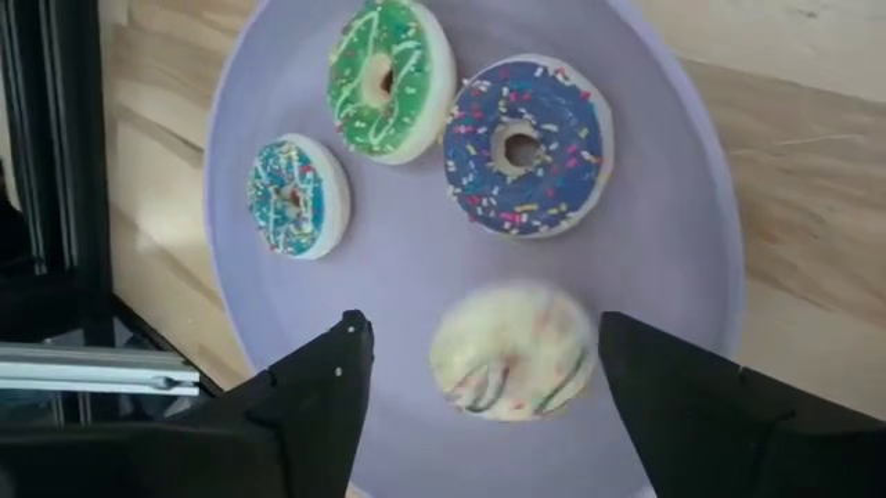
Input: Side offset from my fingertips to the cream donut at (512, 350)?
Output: Right: 0.9 cm
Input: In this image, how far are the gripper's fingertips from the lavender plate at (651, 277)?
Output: 4.6 cm
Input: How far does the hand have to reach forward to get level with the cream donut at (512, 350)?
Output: 1.6 cm
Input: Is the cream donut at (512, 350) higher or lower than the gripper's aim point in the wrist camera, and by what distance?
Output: Down: 1.6 cm
